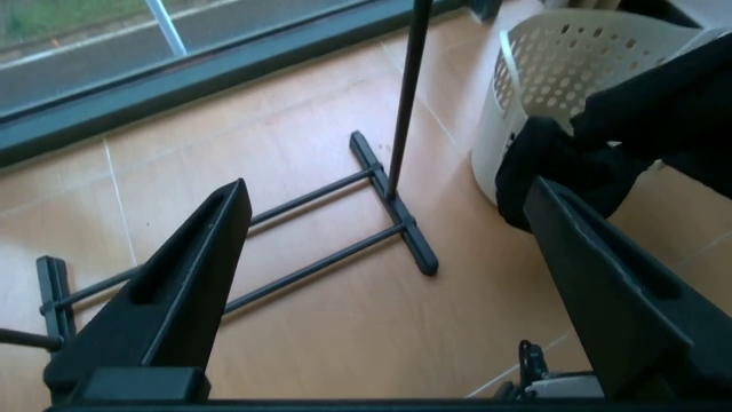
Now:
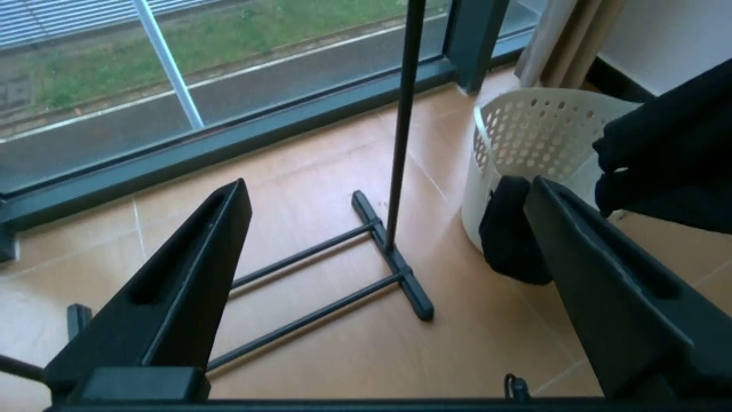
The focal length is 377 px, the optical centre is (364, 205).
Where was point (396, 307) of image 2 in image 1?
[397, 260]
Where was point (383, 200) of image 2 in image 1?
[385, 143]
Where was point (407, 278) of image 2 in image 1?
[410, 230]
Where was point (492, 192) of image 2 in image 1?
[514, 136]
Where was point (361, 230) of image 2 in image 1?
[360, 176]
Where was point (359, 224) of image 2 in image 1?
[358, 170]
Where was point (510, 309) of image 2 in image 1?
[520, 264]
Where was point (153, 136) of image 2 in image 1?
[122, 66]
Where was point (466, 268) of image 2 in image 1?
[474, 219]
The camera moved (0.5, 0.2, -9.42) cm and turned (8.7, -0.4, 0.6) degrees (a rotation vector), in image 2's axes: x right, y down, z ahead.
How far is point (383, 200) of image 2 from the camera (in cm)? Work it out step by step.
In image 1: (385, 143)
Lens distortion: small
Corrected for the turn = (385, 143) rotated by (-8.7, 0.4, -0.6) degrees = (387, 201)
Parallax in x = 387 - 383 = 4 px, too small to triangulate
Depth ~ 103.6 cm
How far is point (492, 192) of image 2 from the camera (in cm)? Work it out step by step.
In image 1: (514, 136)
Lens distortion: small
Corrected for the turn = (514, 136) rotated by (-8.7, 0.4, -0.6) degrees = (514, 192)
Parallax in x = 514 - 492 = 22 px
Pixels from centre = 514 - 364 = 150 px
Depth = (focal length * move right - pixels from centre * move ahead) / parallax = (377 * 0.5 - 150 * (-9.42)) / 22 = (188.5 - (-1413)) / 22 = 1601.5 / 22 = 72.8 cm
